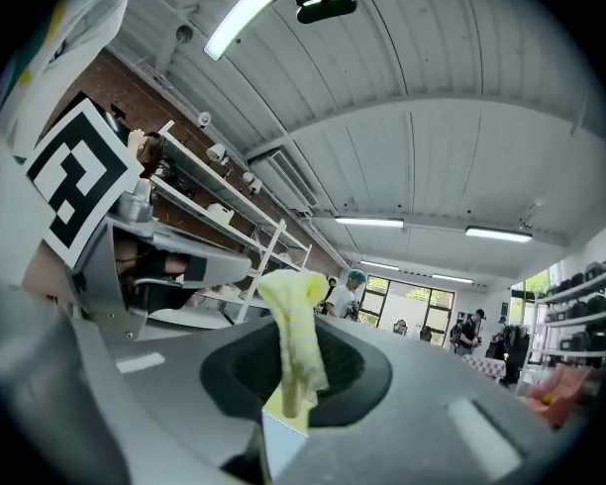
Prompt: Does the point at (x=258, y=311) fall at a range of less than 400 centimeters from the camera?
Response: Yes.

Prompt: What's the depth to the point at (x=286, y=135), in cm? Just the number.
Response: 156.4

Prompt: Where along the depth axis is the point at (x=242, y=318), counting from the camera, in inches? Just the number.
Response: 76.4

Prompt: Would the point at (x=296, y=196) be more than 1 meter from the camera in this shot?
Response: Yes.

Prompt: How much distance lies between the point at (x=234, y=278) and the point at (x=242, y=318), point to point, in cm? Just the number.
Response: 224.8

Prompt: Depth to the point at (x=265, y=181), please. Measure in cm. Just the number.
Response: 252.0

